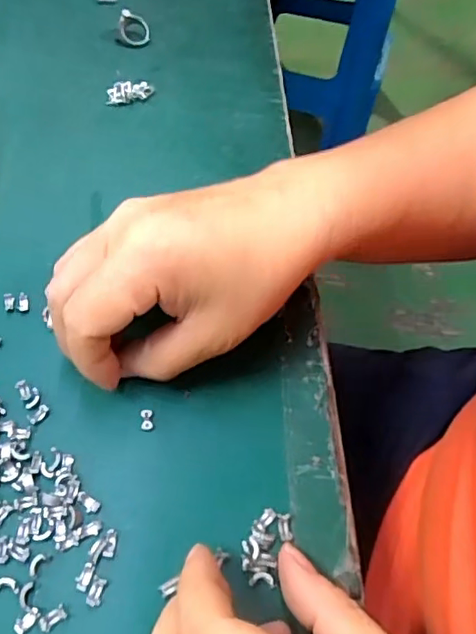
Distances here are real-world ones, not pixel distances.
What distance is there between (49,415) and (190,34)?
301 mm

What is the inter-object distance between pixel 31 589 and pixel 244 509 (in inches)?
3.44

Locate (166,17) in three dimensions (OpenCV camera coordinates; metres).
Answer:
(-0.056, -0.232, 0.405)

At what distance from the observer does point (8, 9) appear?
38.8 cm

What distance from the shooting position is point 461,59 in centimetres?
163.2

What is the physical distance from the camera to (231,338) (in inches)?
8.92

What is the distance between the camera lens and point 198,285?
0.207 m

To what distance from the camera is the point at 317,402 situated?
0.263m

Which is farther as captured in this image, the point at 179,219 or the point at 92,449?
the point at 92,449

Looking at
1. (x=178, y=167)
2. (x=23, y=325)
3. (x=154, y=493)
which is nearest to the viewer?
(x=154, y=493)

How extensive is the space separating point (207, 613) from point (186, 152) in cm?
25.3

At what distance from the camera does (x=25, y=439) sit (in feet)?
0.758

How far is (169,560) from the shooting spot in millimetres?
221

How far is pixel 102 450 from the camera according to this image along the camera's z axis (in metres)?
0.235

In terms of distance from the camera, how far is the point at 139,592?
213mm

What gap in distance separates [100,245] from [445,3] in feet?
5.946

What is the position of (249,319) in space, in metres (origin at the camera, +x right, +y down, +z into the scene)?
(0.003, 0.000, 0.225)

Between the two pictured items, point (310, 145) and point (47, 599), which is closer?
point (47, 599)

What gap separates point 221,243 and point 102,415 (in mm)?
96

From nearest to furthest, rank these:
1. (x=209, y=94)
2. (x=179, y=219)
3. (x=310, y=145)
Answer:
(x=179, y=219) → (x=209, y=94) → (x=310, y=145)

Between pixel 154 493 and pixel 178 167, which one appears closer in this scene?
pixel 154 493

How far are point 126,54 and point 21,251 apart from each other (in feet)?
0.598

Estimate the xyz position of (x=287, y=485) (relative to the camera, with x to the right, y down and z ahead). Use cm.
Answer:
(1.8, 6.9, 24.2)
